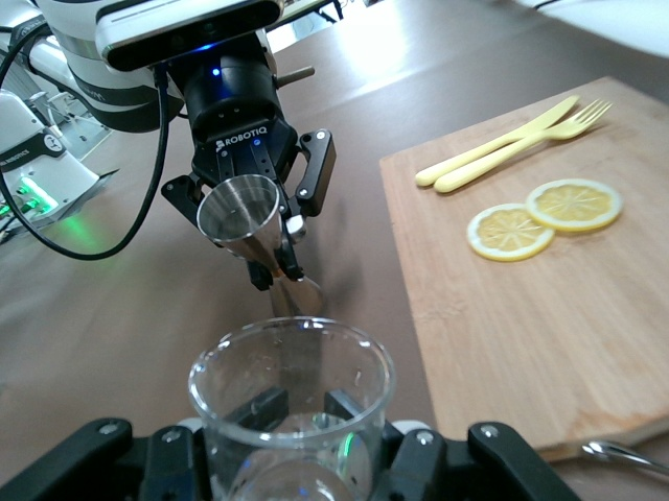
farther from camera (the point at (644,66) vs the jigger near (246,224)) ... The point at (644,66).
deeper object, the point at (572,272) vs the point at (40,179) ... The point at (40,179).
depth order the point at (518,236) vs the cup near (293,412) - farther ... The point at (518,236).
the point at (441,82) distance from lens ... 59 centimetres.
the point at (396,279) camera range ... 32 centimetres.
